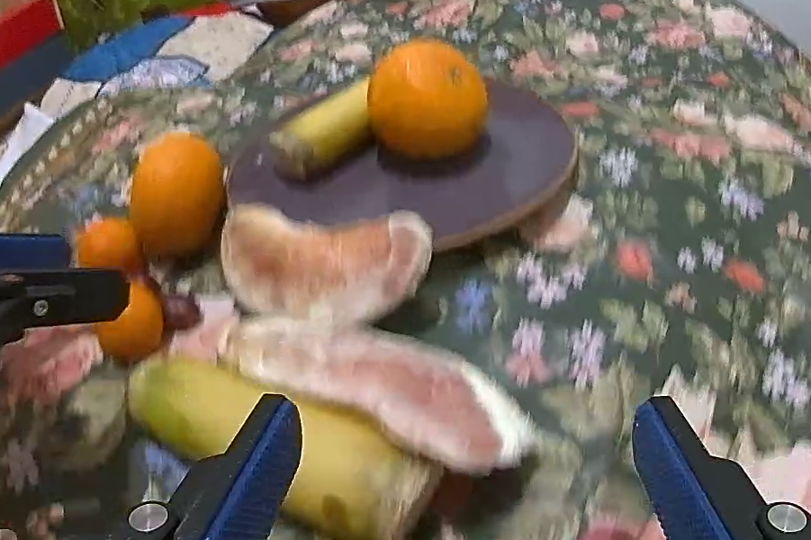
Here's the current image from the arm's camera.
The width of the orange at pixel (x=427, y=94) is 2.5 inches.
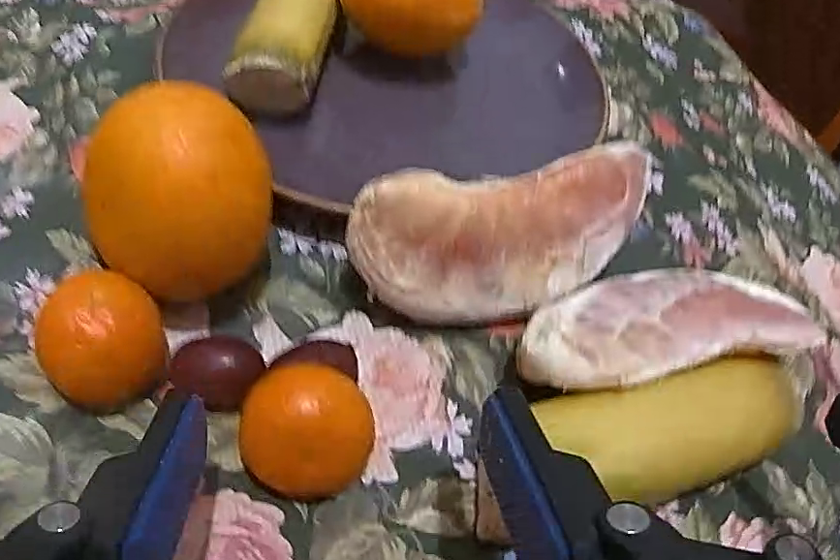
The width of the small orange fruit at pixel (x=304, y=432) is 1.3 inches.
